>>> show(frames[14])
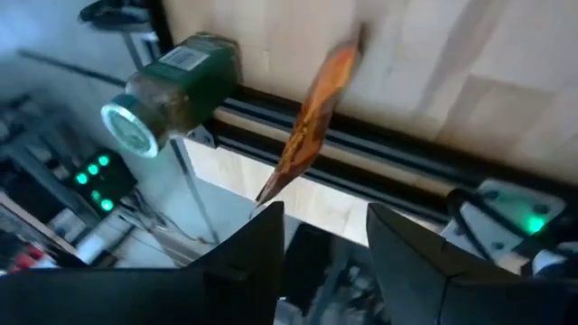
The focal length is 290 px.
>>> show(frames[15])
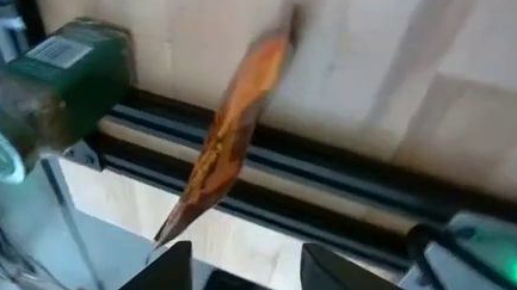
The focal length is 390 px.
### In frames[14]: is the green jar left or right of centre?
left

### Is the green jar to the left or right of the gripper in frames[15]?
left

